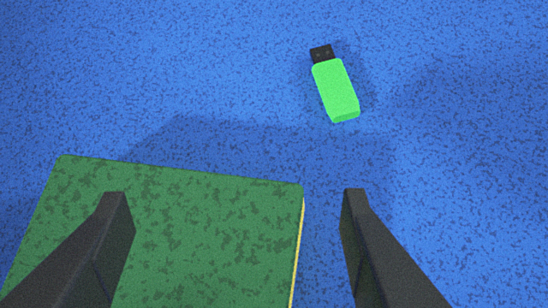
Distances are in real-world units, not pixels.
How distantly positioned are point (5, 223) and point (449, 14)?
0.865 ft

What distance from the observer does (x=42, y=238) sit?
15.8 cm

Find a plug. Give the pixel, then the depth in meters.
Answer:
(334, 85), 0.202 meters

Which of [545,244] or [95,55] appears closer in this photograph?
[545,244]

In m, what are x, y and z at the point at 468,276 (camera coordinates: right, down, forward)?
(0.083, 0.053, 0.166)

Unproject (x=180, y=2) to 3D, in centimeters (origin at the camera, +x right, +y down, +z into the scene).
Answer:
(-5.9, -9.6, 24.6)

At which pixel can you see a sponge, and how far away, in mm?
(178, 233), 154 mm

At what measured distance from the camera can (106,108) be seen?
217 mm

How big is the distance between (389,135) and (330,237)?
0.198 feet

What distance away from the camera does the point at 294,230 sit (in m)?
0.15

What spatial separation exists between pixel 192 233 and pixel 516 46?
19.7 centimetres

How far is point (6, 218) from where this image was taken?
194 millimetres

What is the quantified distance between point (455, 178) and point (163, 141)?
14.8 centimetres

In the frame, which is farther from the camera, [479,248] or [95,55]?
[95,55]

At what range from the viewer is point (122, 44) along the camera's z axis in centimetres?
23.5

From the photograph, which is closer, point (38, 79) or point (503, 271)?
point (503, 271)

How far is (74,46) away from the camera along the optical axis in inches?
9.35

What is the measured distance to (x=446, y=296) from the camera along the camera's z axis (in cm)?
16.4

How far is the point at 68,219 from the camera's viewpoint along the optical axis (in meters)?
0.16
